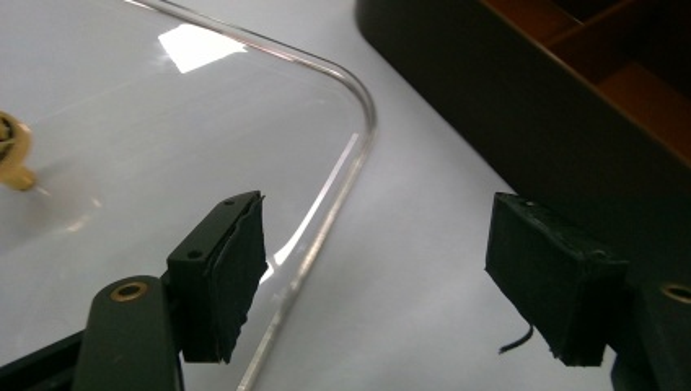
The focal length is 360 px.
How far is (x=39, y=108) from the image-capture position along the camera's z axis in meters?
0.178

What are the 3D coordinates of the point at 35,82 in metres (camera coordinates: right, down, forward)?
(-0.164, -0.060, 0.185)

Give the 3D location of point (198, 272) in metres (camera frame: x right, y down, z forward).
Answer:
(-0.028, 0.014, 0.066)

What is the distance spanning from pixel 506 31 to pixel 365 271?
0.107 meters

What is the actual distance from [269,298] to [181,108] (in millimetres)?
110

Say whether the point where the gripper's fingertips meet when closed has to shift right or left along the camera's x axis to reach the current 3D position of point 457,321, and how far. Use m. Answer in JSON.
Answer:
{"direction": "right", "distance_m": 0.035}

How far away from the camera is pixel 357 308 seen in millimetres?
142

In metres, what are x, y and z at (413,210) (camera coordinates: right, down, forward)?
(0.031, 0.007, 0.163)

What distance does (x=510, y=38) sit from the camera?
129 mm

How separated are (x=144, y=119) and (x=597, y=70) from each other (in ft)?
0.805

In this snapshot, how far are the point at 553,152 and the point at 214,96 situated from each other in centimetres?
16.2

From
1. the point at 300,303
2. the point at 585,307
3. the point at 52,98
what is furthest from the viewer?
the point at 52,98

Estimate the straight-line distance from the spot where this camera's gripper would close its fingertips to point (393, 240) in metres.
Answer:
0.046

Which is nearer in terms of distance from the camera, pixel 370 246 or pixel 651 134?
pixel 651 134

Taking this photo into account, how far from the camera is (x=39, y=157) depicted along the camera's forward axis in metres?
0.165

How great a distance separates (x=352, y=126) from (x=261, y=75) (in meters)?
0.060

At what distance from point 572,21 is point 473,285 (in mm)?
195

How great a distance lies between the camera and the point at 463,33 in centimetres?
14.7

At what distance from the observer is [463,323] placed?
0.142 metres

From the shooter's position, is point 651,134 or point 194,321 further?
point 651,134

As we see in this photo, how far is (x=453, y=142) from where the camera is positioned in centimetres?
18.1

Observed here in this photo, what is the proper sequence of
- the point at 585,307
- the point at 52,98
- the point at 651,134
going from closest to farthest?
the point at 585,307, the point at 651,134, the point at 52,98

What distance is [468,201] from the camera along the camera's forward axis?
166 millimetres

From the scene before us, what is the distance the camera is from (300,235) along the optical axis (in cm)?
15.5

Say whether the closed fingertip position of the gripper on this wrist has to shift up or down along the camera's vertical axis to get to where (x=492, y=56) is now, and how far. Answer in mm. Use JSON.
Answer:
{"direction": "up", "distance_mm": 63}

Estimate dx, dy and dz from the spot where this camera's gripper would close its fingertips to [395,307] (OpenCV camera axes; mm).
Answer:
(11, 38, 30)

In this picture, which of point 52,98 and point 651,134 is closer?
point 651,134
